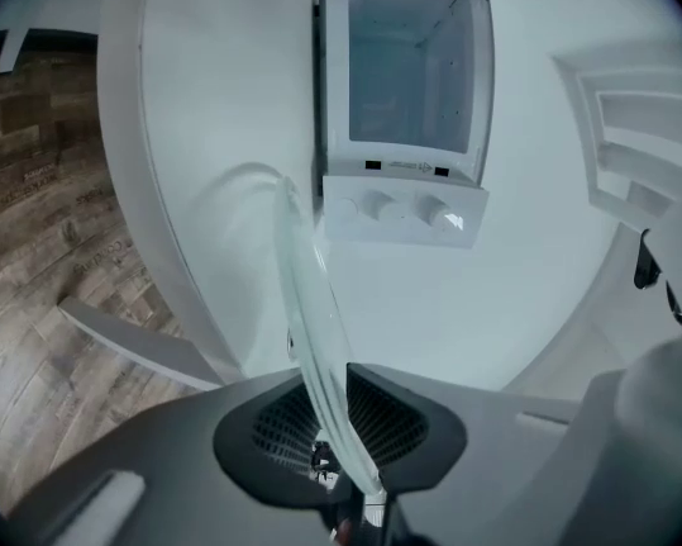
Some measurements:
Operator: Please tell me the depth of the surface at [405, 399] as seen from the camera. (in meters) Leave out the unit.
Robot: 0.067
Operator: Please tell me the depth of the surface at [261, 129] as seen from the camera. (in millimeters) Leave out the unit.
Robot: 114
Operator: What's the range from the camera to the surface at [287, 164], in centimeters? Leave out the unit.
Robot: 15.6
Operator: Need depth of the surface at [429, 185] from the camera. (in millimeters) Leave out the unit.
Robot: 230
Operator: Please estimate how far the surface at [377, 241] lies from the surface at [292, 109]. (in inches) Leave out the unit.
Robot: 7.9
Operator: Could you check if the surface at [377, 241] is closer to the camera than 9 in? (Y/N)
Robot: N
